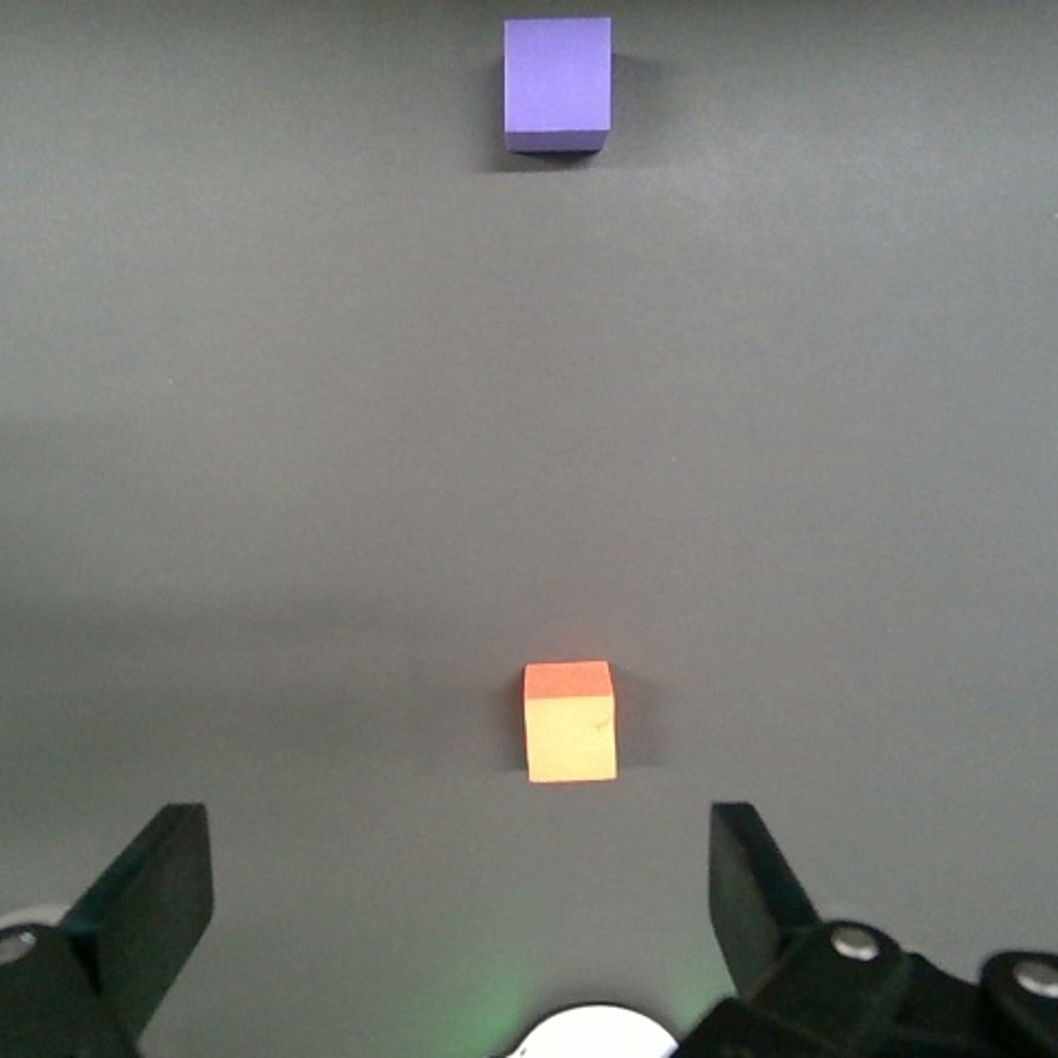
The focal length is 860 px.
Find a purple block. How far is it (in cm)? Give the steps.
Pixel: (554, 56)
Endpoints: (505, 84), (609, 84)
Size in the image = 609 − 505 = 104 px
Real size ≈ 6.0 cm
Depth = focal length × real size / size in the image = 860 × 6.0 / 104 = 49.6 cm
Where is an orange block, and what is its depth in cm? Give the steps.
Pixel: (569, 699)
Endpoints: (567, 664), (572, 781)
Size in the image = √((572 − 567)² + (781 − 664)²) = 117 px
Real size ≈ 8.1 cm
Depth = focal length × real size / size in the image = 860 × 8.1 / 117 = 59.5 cm
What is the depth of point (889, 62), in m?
0.531
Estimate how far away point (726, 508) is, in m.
0.599
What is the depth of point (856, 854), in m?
0.656
